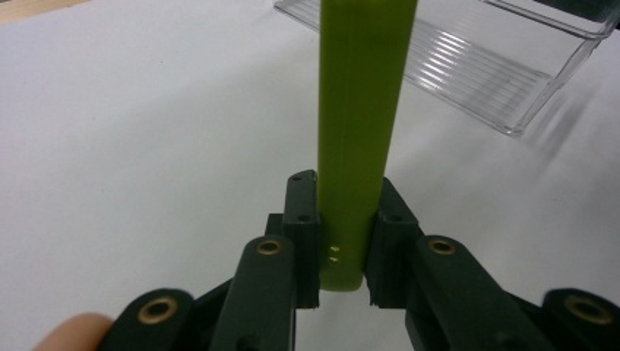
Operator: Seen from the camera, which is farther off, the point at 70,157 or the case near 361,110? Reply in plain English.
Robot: Comparing the point at 70,157 with the case near 361,110, the object at greater depth is the point at 70,157.
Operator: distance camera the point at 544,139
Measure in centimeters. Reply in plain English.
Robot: The point at 544,139 lies at roughly 22.8 cm from the camera.
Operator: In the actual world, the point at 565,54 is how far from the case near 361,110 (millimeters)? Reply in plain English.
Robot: The vector from the point at 565,54 to the case near 361,110 has a length of 354 mm.
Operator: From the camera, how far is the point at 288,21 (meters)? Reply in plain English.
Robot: Along the camera's viewing axis, the point at 288,21 is 0.305 m out.
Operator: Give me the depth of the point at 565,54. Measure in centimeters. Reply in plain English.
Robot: Seen from the camera, the point at 565,54 lies at a depth of 30.5 cm.
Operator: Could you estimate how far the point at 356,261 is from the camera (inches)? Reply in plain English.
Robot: Relative to the camera, the point at 356,261 sits at a depth of 3.6 in.
